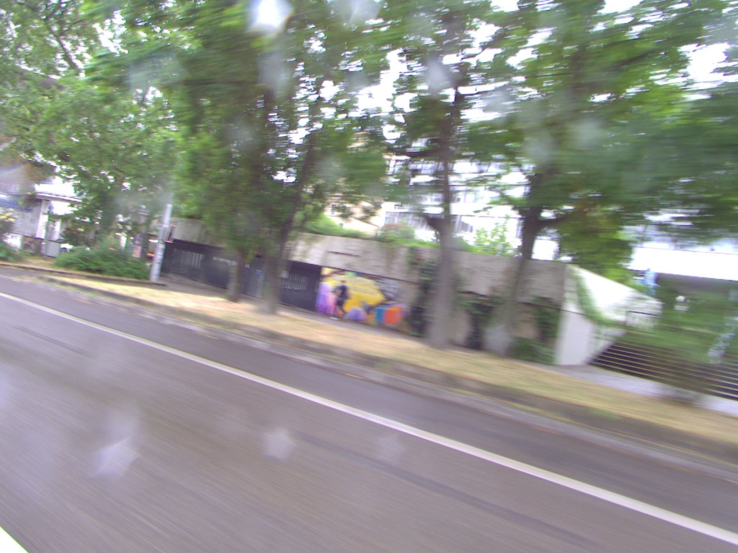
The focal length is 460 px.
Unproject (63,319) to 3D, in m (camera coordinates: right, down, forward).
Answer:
(-6.28, 0.85, 9.44)

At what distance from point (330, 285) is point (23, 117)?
19187 millimetres

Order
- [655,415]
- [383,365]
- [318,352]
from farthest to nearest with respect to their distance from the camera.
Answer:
[318,352] → [383,365] → [655,415]

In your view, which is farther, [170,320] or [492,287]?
[492,287]

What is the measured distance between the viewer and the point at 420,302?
1878 centimetres

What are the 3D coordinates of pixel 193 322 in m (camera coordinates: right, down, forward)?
(-4.19, 1.07, 10.91)

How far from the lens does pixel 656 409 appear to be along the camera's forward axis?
685 centimetres

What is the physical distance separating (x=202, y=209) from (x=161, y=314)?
334cm

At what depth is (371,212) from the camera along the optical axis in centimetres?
1579

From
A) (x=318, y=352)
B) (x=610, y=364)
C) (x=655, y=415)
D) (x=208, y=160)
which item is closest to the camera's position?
(x=655, y=415)

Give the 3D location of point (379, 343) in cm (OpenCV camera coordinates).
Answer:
(24, 148, 1045)

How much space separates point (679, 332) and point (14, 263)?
83.2 ft

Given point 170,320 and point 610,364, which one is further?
point 610,364

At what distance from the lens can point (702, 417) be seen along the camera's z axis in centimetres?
673

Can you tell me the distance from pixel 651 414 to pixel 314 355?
18.4 ft

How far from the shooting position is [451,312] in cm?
978

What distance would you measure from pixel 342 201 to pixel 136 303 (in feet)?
22.5

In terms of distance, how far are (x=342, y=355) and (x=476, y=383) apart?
274 centimetres

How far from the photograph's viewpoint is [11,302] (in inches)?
418

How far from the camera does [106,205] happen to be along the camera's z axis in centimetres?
2561

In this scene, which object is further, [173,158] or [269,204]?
[173,158]

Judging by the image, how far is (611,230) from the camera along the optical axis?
11339 mm

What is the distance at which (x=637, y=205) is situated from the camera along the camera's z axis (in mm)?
8314
